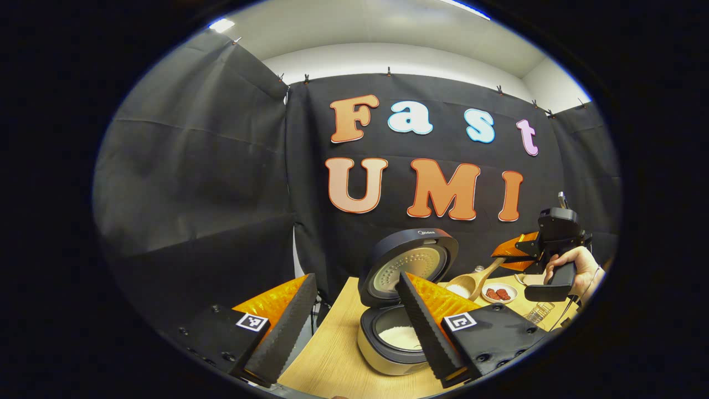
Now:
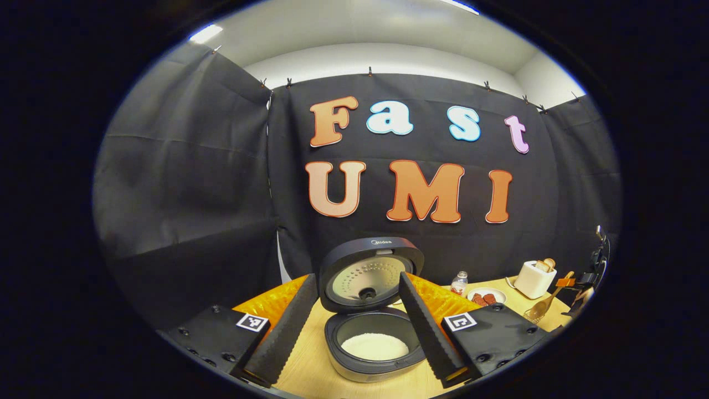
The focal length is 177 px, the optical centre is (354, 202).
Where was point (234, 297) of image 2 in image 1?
[244, 296]
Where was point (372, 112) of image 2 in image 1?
[393, 111]
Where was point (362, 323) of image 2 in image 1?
[398, 316]
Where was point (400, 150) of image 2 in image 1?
[420, 149]
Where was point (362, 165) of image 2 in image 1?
[384, 162]
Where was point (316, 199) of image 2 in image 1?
[335, 195]
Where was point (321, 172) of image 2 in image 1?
[342, 168]
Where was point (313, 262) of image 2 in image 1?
[328, 258]
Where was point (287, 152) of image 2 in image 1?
[305, 148]
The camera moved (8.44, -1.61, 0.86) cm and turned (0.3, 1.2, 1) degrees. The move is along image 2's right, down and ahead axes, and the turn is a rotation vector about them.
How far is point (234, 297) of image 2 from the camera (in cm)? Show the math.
Same point in image 1: (244, 296)
Lens distortion: too large to triangulate
Estimated depth ≈ 55.9 cm
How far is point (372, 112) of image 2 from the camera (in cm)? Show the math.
Same point in image 1: (393, 111)
Lens distortion: too large to triangulate
Estimated depth ≈ 81.1 cm
